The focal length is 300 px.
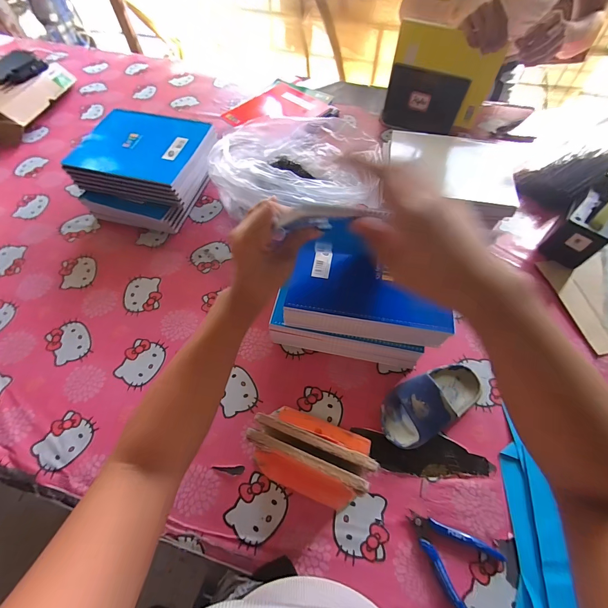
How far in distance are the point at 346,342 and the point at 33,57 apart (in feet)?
4.064

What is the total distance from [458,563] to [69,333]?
2.351ft

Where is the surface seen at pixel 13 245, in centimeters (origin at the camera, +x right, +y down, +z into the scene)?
(-64.2, -12.9, 66.9)

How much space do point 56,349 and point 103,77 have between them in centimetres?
99.0

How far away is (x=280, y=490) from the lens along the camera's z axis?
1.436ft

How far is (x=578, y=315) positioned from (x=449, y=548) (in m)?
0.469

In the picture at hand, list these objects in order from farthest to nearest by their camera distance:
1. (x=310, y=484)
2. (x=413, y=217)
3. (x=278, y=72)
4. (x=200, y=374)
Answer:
(x=278, y=72)
(x=310, y=484)
(x=200, y=374)
(x=413, y=217)

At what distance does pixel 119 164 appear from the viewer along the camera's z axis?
64.1 centimetres

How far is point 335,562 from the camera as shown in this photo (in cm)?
39.5

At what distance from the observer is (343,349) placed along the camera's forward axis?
21.36 inches

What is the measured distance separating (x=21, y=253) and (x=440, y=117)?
1092 millimetres

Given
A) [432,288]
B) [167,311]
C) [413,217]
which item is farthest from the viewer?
[167,311]

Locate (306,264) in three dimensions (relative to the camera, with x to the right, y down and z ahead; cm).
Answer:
(0.4, -6.5, 49.4)

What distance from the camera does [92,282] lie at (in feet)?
2.035

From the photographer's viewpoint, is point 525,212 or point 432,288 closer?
point 432,288

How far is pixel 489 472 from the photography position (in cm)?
44.7

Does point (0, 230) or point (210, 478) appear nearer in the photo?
point (210, 478)

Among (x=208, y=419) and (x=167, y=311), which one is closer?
(x=208, y=419)

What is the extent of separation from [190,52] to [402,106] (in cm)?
139.6

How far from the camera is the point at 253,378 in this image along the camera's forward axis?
0.515 meters

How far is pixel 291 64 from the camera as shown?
5.370 feet

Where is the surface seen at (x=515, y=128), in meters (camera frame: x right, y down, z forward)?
(0.594, -0.493, 0.854)

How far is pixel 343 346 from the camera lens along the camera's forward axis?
54.3cm
